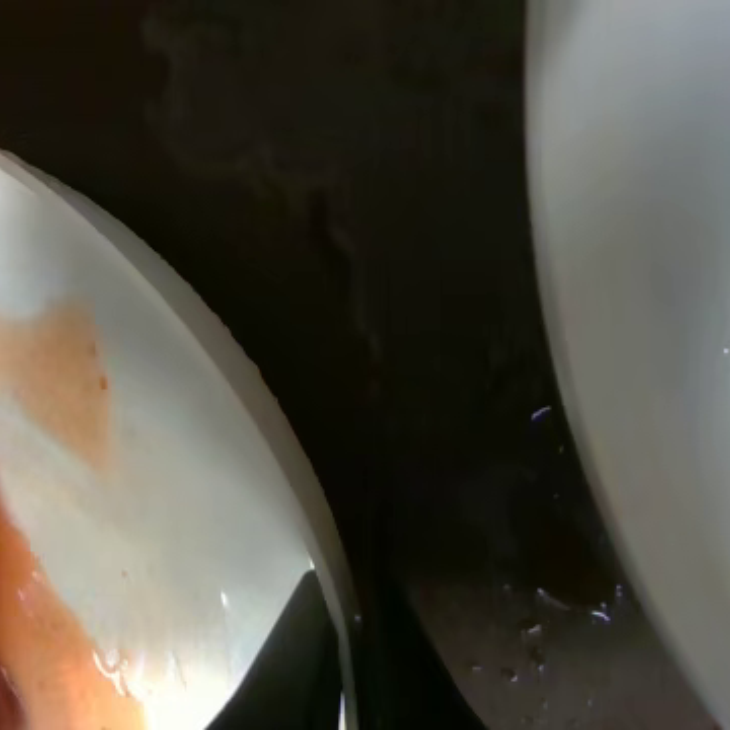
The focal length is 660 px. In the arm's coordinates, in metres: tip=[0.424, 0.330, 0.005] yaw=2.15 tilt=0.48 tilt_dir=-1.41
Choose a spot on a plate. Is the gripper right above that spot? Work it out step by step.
Plate: at (112, 347)
Where the gripper would land: (372, 574)
Offset right in the picture ≈ -0.044 m
Offset up in the picture ≈ 0.033 m
Picture right, in the arm's axes = (cos(yaw), sin(yaw)) = (cos(2.15), sin(2.15)) = (-0.547, 0.837)
Picture up, in the arm's axes = (-sin(yaw), cos(yaw)) = (-0.837, -0.547)
Move = offset right · picture right + offset up · picture up = -0.044 · (-0.547, 0.837) + 0.033 · (-0.837, -0.547) = (-0.004, -0.055) m
Goal = tip + move = (0.424, 0.330) + (-0.004, -0.055) = (0.420, 0.275) m
Distance to move = √((-0.004)² + (-0.055)²) = 0.055 m
Lined up (within 0.02 m)? 0.055 ≥ 0.02, so no
